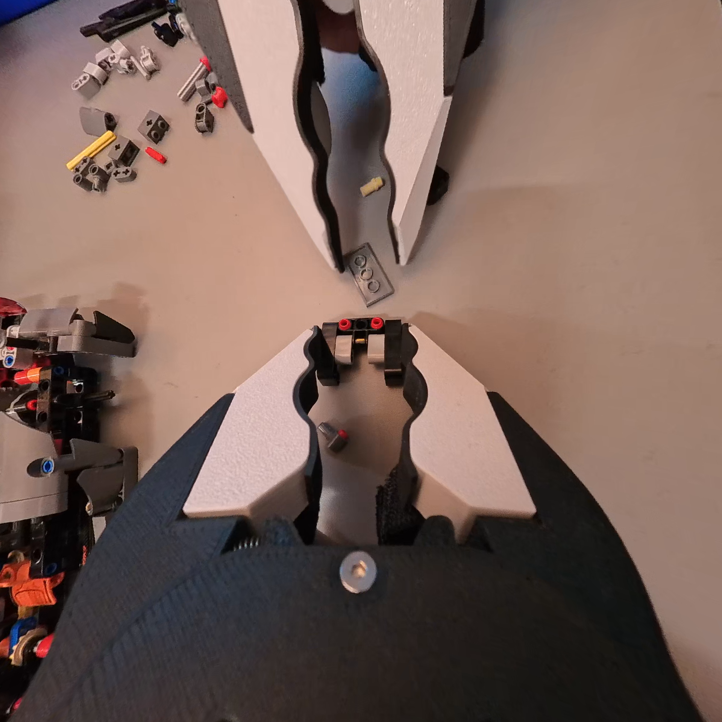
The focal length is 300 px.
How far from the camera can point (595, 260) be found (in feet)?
0.46

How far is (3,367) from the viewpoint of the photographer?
0.17 meters

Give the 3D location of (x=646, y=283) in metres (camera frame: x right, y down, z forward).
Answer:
(0.128, -0.035, 0.136)

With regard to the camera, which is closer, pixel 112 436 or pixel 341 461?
pixel 341 461

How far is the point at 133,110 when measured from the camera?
0.21 metres

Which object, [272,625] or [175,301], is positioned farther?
[175,301]

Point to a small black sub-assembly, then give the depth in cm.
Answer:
(361, 346), 15.4 cm

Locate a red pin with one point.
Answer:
(343,434)

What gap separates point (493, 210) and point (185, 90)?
0.21 meters

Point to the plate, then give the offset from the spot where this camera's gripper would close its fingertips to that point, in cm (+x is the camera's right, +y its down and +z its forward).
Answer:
(367, 278), offset (0.3, -2.8, 0.9)

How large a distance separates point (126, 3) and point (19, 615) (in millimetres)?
391

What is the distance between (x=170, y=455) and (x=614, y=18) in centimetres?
27.9

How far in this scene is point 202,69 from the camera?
0.20 meters

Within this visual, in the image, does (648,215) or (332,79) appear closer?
(648,215)

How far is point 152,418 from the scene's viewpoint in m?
0.17

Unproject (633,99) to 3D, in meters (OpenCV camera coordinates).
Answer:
(0.134, -0.129, 0.149)

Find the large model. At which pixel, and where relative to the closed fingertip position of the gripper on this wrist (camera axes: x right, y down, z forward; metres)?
(58, 410), offset (-0.157, 0.041, 0.006)

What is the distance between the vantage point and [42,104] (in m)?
0.23

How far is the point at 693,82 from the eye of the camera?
0.14m

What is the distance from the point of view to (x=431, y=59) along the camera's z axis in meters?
0.10

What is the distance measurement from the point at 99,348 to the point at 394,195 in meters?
0.17
